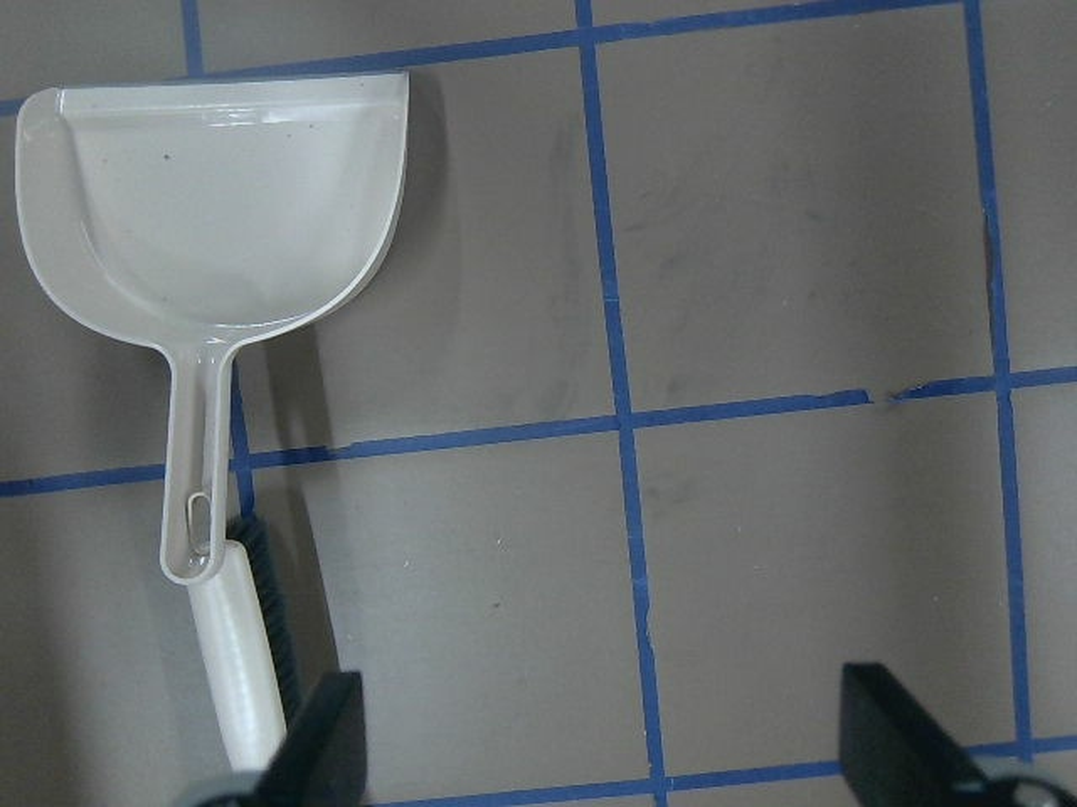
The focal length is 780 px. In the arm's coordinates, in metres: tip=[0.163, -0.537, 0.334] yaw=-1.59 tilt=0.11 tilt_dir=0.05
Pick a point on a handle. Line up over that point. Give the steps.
Handle: at (196, 469)
Spot straight below the gripper: (570, 498)
Gap right in the image: about -0.204 m
Gap up in the image: about 0.029 m
Image right, in the arm's axes = (cos(yaw), sin(yaw)) = (cos(-1.59), sin(-1.59)) = (-0.019, -1.000)
Image up, in the arm's axes = (-sin(yaw), cos(yaw)) = (1.000, -0.019)
Move = gap right * image right + gap up * image up = -0.204 * (-0.019, -1.000) + 0.029 * (1.000, -0.019) = (0.033, 0.203) m
Target = tip + move = (0.163, -0.537) + (0.033, 0.203) = (0.196, -0.334) m
Length of the move = sqrt(0.033^2 + 0.203^2) = 0.206 m
Already lined up (within 0.02 m)? 0.206 >= 0.02, so no
